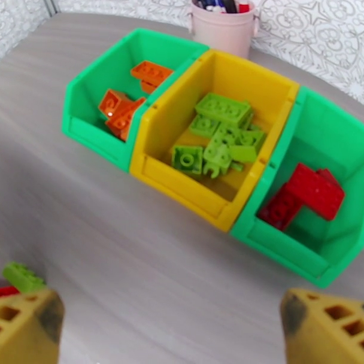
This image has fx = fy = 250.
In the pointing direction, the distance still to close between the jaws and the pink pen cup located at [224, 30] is 281 mm.
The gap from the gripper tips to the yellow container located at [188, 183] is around 156 mm.
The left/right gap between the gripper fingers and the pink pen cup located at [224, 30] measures 64 mm to the right.
